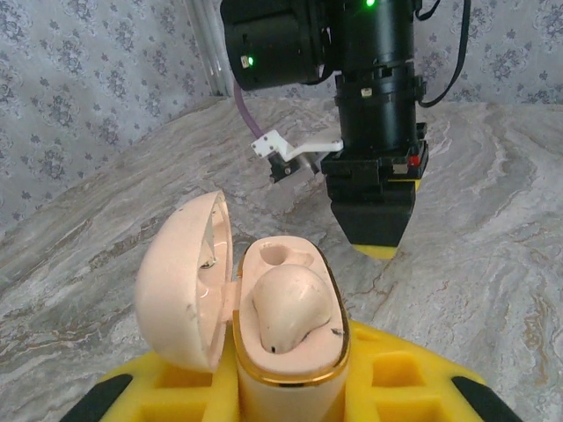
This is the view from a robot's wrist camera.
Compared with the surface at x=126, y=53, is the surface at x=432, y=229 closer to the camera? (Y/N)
Y

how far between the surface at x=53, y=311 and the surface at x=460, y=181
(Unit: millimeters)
Best guess: 461 mm.

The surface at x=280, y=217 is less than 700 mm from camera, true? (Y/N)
Y

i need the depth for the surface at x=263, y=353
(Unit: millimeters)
59 mm from the camera.

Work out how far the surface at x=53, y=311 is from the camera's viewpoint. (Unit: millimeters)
The depth is 343 mm.

